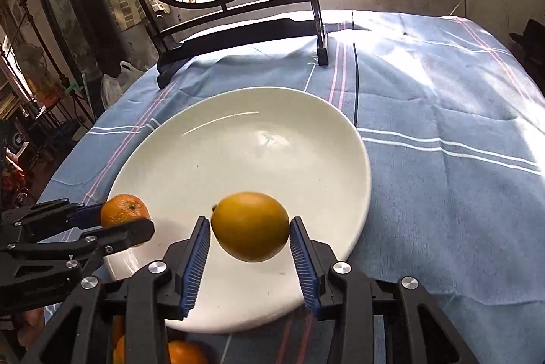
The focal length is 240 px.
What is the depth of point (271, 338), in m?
0.130
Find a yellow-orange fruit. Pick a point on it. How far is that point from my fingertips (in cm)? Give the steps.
Where the fingertips would meet: at (251, 228), depth ≈ 12.9 cm
Yellow-orange fruit: at (250, 226), depth ≈ 11.0 cm
Ahead = object depth − fingertip depth = 11.0 − 12.9 = -1.9 cm
Right of the fingertips ≈ -0.1 cm
Down from the fingertips ≈ -0.6 cm
Total distance = √(ahead² + right² + down²) = √((-1.9)² + (-0.1)² + (-0.6)²) = 2.0 cm
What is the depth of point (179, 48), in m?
0.475
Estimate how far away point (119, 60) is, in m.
1.335
